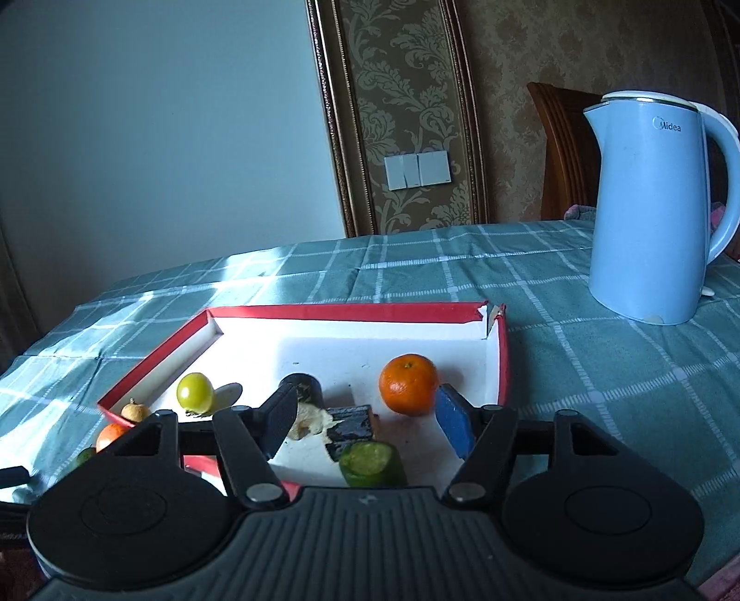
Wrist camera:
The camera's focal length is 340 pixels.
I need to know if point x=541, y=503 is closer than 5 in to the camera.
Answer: Yes
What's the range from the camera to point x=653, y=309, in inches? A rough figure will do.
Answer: Approximately 10 in
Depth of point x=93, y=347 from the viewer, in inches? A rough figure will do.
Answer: Approximately 16 in
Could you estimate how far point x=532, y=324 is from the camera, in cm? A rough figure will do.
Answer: Approximately 31 cm
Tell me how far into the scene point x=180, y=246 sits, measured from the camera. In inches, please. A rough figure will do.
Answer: Approximately 35 in
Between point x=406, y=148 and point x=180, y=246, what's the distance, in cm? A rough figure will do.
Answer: Approximately 69 cm
